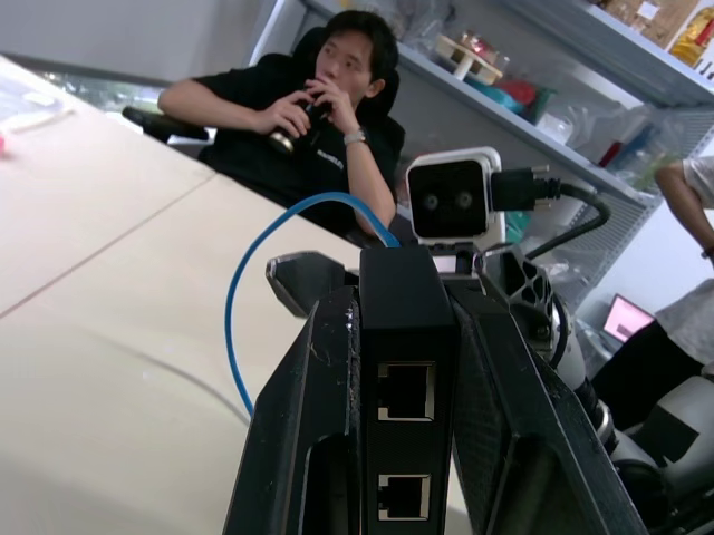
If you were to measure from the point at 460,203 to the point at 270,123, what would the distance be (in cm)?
86.3

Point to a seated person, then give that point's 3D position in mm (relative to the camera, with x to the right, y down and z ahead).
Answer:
[322,112], at (-73, -364, 996)

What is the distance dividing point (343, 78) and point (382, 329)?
1.072m

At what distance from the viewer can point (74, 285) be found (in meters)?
0.336

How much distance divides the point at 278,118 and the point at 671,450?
0.899 m

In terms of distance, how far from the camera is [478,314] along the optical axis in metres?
0.076

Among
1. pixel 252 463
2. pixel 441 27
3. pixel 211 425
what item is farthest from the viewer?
pixel 441 27

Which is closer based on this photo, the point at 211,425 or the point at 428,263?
the point at 428,263

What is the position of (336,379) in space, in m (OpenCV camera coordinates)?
(-0.003, 0.016, 0.063)

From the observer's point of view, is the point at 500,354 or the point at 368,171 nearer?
the point at 500,354

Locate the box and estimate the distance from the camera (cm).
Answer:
[406,334], 7.8 cm

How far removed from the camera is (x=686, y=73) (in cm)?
137.0

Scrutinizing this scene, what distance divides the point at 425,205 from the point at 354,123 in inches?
31.97

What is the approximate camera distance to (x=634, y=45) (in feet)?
4.426

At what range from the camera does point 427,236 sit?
0.231 meters

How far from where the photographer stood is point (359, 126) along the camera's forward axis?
3.244 ft

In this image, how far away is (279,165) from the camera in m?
1.059

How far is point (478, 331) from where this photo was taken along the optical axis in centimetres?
7.2

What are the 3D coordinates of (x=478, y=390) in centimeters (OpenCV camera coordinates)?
(1.9, 1.9, 6.8)
